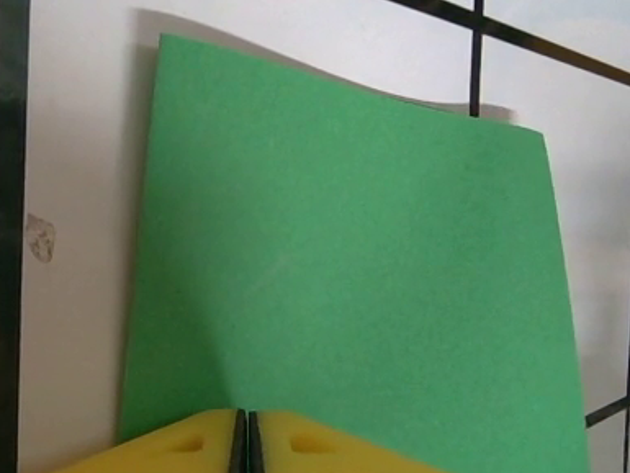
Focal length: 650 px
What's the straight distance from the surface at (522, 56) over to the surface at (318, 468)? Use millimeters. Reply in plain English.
Straight-line distance, the surface at (522, 56) to the surface at (318, 468): 117 millimeters.
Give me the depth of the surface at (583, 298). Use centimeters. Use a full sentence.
The distance between the lens and the surface at (583, 298) is 19 centimeters.
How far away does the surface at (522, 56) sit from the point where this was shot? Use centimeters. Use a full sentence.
The surface at (522, 56) lies at roughly 16 centimeters from the camera.
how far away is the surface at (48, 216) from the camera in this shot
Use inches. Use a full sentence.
The surface at (48, 216) lies at roughly 3 inches from the camera.
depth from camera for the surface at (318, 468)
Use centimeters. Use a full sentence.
The estimated depth of the surface at (318, 468) from the camera is 7 centimeters.
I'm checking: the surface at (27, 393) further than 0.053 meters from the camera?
Yes.
